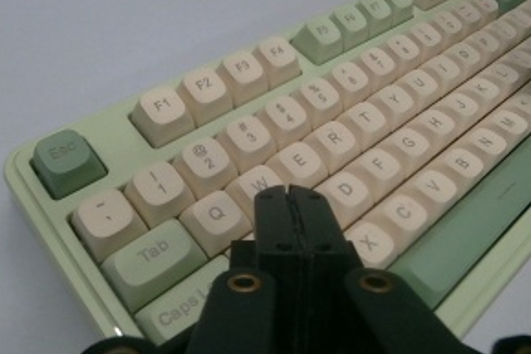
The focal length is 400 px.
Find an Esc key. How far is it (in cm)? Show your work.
Location: (68, 160)
Edge pixels: (52, 134), (80, 188)
Apparent size = sqrt((80 - 52)**2 + (188 - 134)**2) = 61 px
Real size ~ 2.0 cm
Depth = focal length * real size / apparent size = 400 * 2.0 / 61 = 13.1 cm
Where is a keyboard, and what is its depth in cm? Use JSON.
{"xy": [368, 132], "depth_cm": 15.6}
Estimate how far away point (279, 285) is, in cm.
7.6
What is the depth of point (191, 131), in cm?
15.1
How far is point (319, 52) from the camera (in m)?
0.178
